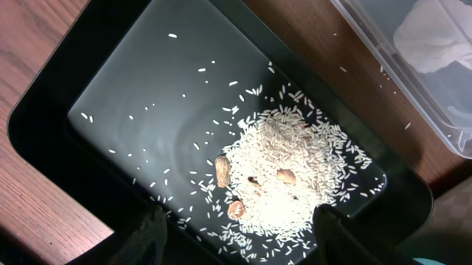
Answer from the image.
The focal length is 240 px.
**Left/right offset of the glossy black tray at (44, 125) with respect to the end effector, in cm? Positive means left.**
15.5

**Find the distance between the glossy black tray at (44, 125) and the camera. (in cm)**
19.0

